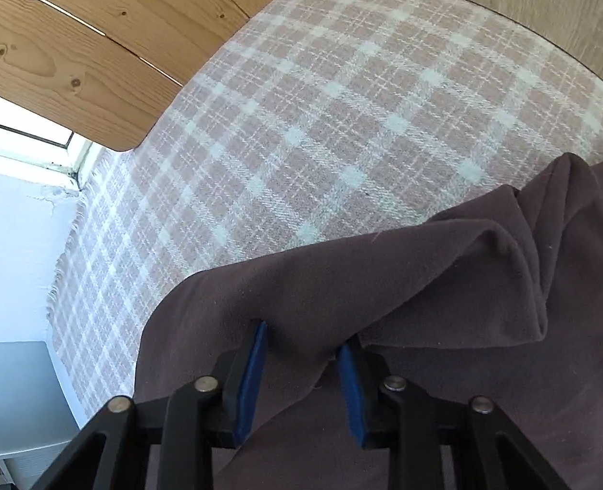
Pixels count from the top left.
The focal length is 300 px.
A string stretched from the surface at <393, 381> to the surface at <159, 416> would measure 6.8 cm.
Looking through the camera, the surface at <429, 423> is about 5.9 cm away.
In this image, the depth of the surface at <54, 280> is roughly 27.7 cm.
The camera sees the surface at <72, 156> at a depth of 26.7 cm.
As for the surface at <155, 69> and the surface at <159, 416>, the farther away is the surface at <155, 69>.
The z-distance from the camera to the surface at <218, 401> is 7.2 cm.
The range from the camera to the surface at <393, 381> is 7.8 cm.
